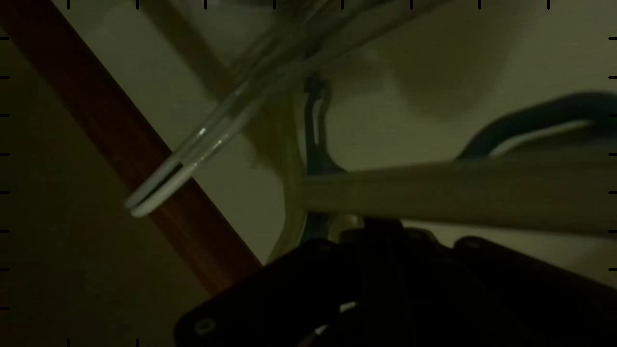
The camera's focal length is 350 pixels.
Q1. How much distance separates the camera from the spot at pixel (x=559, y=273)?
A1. About 4.1in from the camera.

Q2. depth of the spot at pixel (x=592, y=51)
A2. It's 14.8in away.

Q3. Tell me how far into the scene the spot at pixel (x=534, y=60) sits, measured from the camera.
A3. 15.0in from the camera.

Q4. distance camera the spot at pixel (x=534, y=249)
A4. About 15.7in from the camera.

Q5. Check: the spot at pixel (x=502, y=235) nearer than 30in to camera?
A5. Yes

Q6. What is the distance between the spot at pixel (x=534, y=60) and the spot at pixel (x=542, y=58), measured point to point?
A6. Close to 0.3in.

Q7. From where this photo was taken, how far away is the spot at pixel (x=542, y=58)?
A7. Close to 15.0in.

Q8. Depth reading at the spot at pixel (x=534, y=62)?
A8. It's about 15.0in away.

